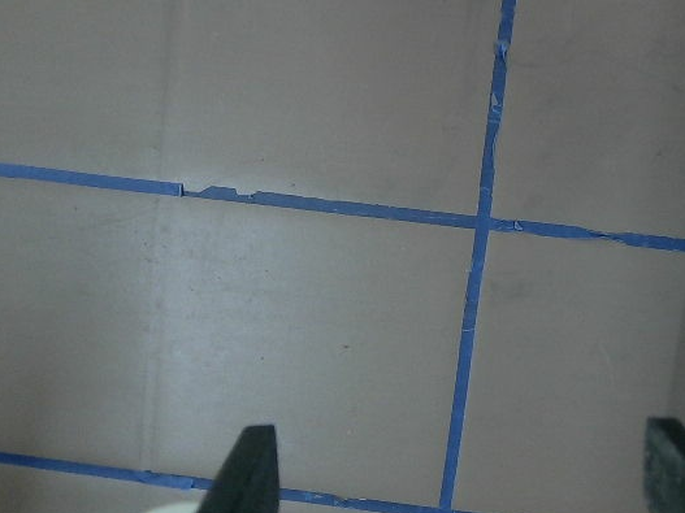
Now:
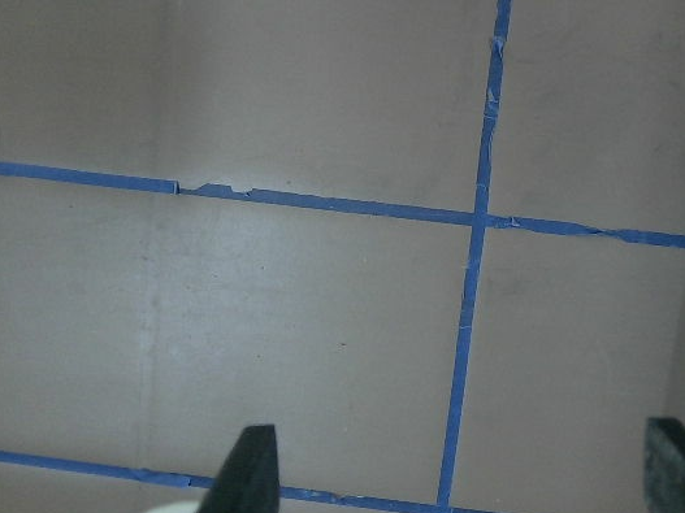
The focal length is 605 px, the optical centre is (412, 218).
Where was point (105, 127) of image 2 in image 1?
[111, 130]
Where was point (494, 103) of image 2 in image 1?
[498, 107]
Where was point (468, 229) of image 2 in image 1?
[471, 232]
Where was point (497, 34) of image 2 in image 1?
[500, 38]
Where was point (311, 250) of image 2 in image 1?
[315, 252]
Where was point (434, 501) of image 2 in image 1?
[437, 504]
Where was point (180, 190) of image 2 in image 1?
[184, 192]
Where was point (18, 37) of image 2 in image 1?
[25, 39]
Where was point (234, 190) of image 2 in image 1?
[239, 192]
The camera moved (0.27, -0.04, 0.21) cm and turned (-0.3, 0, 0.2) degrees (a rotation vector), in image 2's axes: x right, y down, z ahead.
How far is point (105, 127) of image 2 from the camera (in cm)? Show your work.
Same point in image 1: (111, 130)
Lens distortion: small
Without the rotation = (111, 130) rotated by (0.3, 0, -0.2) degrees = (110, 128)
Shift in x = 110 - 105 = 5 px, too small to triangulate
Estimated depth: about 46.1 cm
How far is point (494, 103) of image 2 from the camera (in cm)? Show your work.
Same point in image 1: (498, 107)
Lens distortion: small
Without the rotation = (498, 107) rotated by (0.3, 0, -0.2) degrees = (498, 103)
Shift in x = 498 - 494 = 4 px, too small to triangulate
Estimated depth: about 44.7 cm
